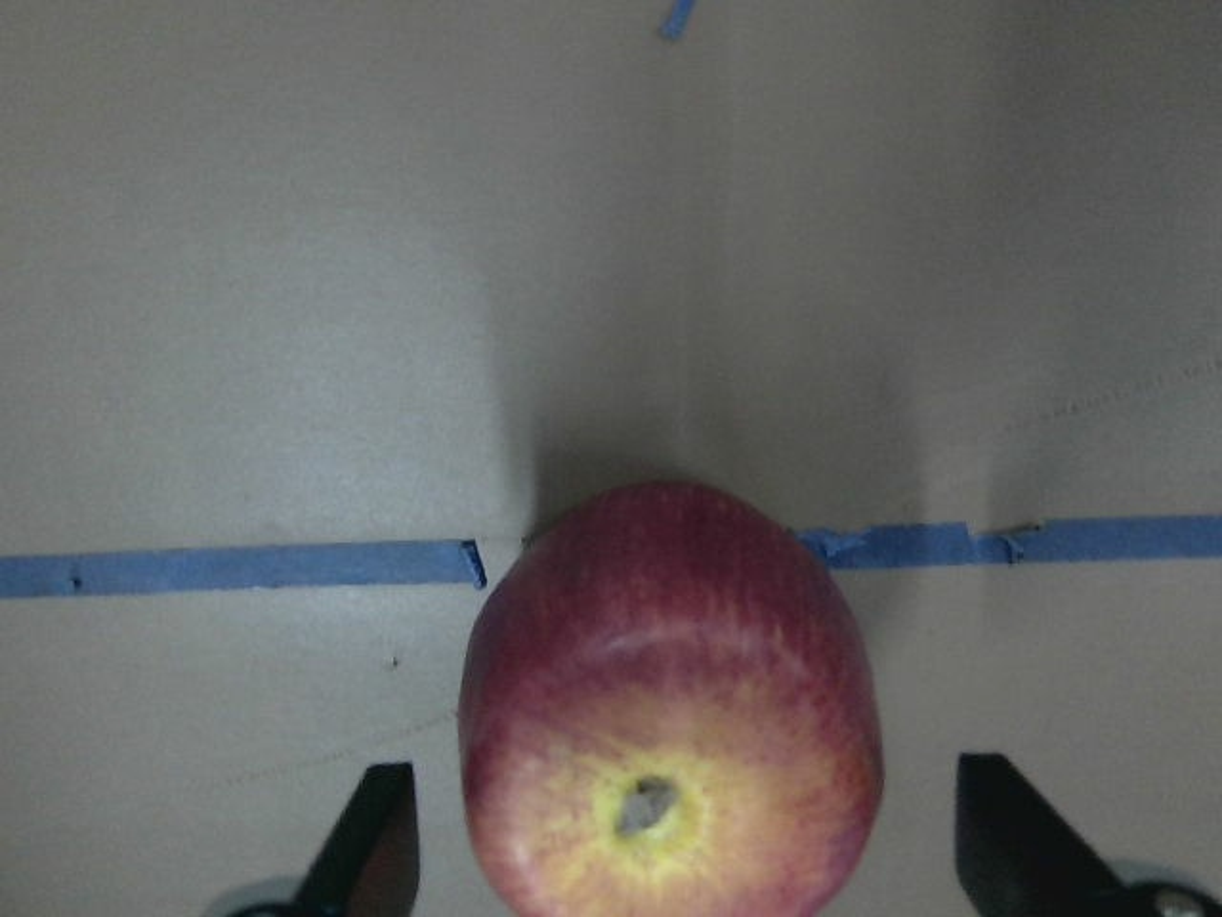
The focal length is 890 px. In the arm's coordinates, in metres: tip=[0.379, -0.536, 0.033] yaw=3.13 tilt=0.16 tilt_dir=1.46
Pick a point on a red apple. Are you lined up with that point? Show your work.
Red apple: pixel (673, 749)
Going straight down, the gripper lands at: (680, 778)
Gap right in the image ≈ -0.002 m
Gap up in the image ≈ 0.023 m
Image right, in the arm's axes = (cos(yaw), sin(yaw)) = (cos(3.13), sin(3.13)) = (-1.000, 0.012)
Image up, in the arm's axes = (-sin(yaw), cos(yaw)) = (-0.012, -1.000)
Move = gap right · image right + gap up · image up = -0.002 · (-1.000, 0.012) + 0.023 · (-0.012, -1.000) = (0.002, -0.023) m
Goal = tip + move = (0.379, -0.536) + (0.002, -0.023) = (0.381, -0.559) m
Distance to move = √(0.002² + (-0.023)²) = 0.023 m
Lined up (within 0.02 m)? 0.023 ≥ 0.02, so no
